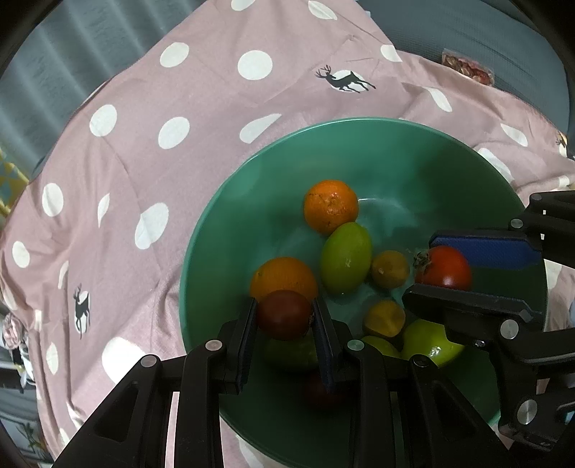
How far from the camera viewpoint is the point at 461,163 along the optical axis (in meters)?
0.11

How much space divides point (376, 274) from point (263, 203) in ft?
0.31

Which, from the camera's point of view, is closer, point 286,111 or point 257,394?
point 257,394

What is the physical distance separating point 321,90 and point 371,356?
1.294 ft

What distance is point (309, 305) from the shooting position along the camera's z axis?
11.4cm

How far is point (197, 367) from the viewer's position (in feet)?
0.21

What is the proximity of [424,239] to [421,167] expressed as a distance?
0.06 meters

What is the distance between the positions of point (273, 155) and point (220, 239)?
2.69 inches

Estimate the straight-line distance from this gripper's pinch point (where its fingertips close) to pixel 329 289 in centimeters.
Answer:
3.4

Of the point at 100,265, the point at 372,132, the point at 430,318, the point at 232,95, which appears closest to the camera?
the point at 430,318

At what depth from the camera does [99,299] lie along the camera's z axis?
22.7 centimetres

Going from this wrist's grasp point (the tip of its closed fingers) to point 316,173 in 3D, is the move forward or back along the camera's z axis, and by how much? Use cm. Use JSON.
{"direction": "forward", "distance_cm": 3.3}

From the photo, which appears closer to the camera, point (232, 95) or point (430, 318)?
point (430, 318)

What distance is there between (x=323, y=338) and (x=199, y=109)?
420 millimetres

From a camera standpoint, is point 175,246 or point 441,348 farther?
point 175,246

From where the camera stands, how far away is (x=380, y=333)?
0.393 ft

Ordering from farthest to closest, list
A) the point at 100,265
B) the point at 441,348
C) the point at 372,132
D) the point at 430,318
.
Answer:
the point at 100,265 > the point at 372,132 > the point at 441,348 > the point at 430,318

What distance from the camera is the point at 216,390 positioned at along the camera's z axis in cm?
6.3

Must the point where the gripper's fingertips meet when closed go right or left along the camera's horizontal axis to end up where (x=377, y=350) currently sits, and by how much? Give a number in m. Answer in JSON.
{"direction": "right", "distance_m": 0.035}

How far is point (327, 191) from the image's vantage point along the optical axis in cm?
16.0

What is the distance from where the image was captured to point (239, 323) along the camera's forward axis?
9.3 centimetres

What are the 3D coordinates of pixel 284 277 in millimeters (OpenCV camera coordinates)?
(-1, 19, 137)

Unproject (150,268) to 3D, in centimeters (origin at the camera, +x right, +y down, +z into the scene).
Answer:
(-15.8, 2.5, 22.2)

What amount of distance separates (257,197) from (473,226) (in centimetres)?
16.3

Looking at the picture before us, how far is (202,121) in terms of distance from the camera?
329 millimetres

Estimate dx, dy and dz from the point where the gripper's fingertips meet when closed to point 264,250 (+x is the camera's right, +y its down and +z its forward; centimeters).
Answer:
(-1.6, -3.2, 3.8)

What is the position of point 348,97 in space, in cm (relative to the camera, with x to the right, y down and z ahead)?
(10.1, -24.0, 28.8)
